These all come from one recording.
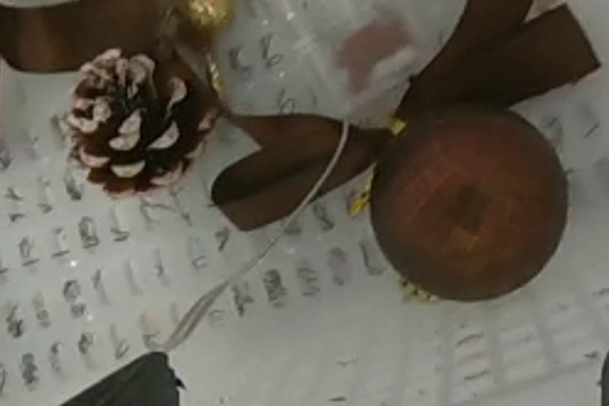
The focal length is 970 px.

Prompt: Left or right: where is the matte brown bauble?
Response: right

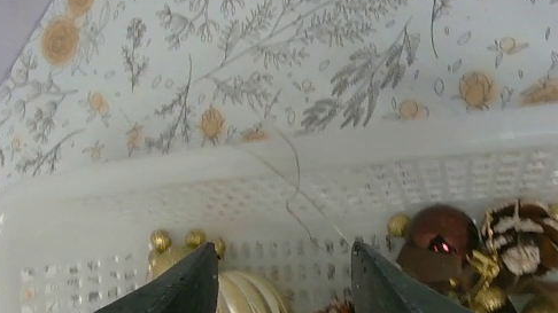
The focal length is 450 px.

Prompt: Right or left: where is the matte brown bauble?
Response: right

